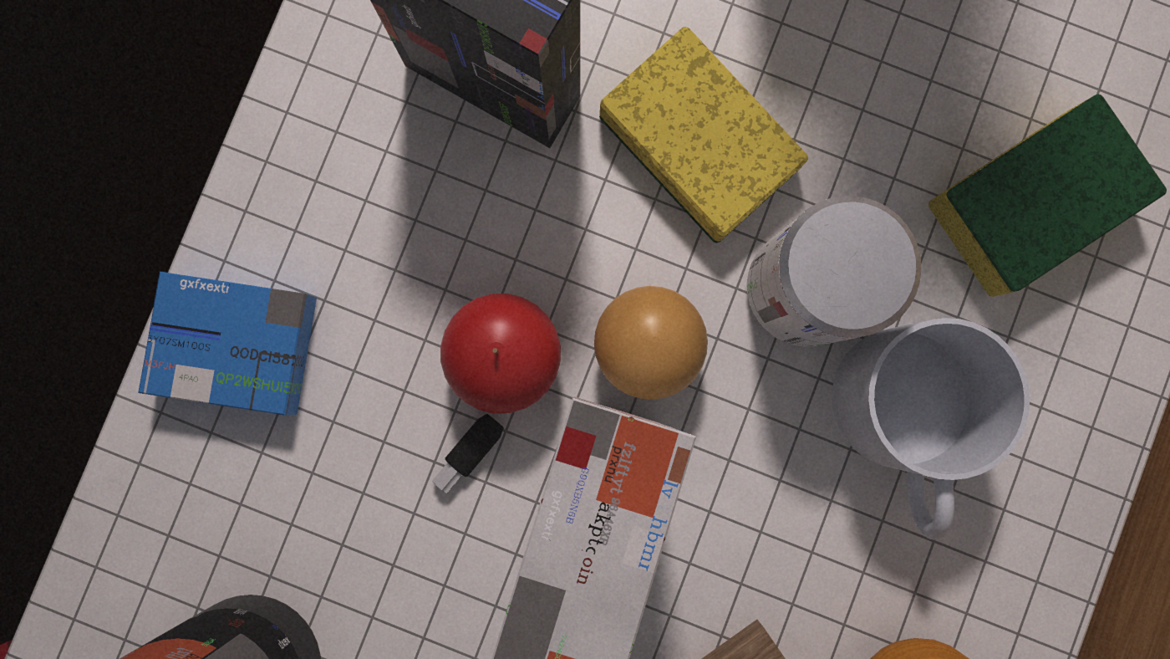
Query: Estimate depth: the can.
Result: 20.5 inches.
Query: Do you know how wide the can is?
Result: 2.8 inches.
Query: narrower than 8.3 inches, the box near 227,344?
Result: Yes.
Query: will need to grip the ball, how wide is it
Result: 2.5 inches.
